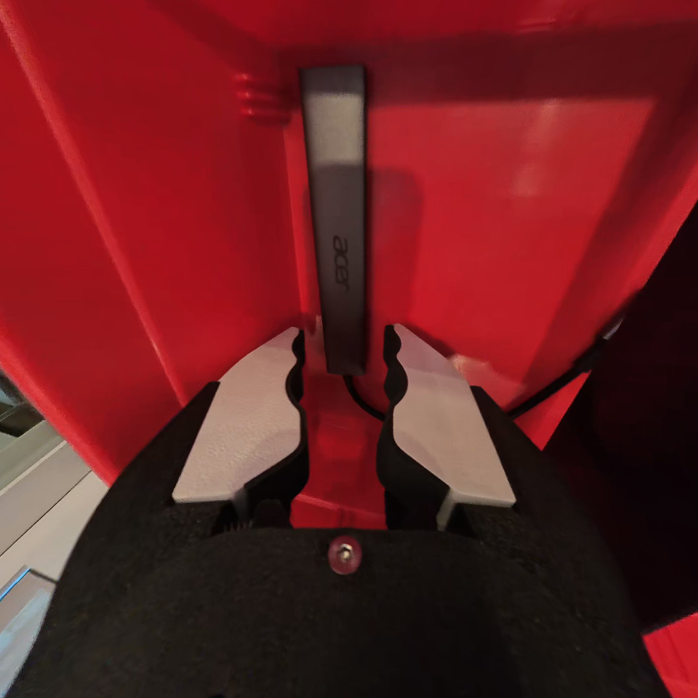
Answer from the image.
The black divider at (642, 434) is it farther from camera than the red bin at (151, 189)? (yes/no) Yes.
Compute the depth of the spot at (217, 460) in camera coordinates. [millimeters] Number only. 68
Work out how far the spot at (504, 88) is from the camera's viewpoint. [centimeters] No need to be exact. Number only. 9
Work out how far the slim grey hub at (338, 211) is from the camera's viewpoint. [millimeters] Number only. 112
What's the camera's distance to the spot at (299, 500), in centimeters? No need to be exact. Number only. 16
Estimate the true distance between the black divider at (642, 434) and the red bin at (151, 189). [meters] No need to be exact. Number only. 0.15
